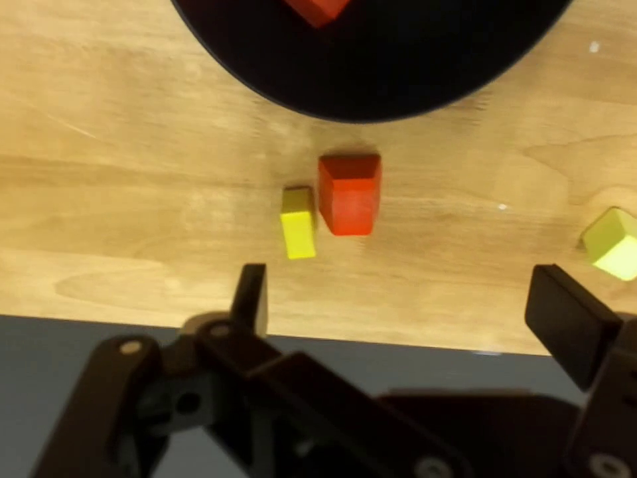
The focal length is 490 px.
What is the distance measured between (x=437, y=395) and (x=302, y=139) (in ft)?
0.730

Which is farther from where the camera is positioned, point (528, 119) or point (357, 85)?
point (528, 119)

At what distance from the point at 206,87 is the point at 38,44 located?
9.0 cm

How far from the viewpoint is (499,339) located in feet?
1.357

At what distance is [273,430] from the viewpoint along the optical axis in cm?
9.5

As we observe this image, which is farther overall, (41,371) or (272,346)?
(41,371)

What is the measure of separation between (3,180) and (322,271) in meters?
0.220

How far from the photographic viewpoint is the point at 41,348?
16.18 inches

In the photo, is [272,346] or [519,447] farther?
[272,346]

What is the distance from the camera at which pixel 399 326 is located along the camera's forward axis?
400mm

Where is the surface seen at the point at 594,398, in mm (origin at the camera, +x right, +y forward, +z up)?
(48, 85, -28)

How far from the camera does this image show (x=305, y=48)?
0.242 m

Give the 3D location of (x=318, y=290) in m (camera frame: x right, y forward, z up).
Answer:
(0.000, 0.374, -0.040)

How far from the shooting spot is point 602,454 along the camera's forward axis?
0.070 meters

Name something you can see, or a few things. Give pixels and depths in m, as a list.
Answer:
- small yellow block (298, 226): 0.301 m
- light yellow cube (622, 246): 0.311 m
- red block (350, 195): 0.284 m

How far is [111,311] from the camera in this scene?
15.11 inches

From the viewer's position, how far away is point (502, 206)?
0.330 m

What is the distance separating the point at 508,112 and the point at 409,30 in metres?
0.084
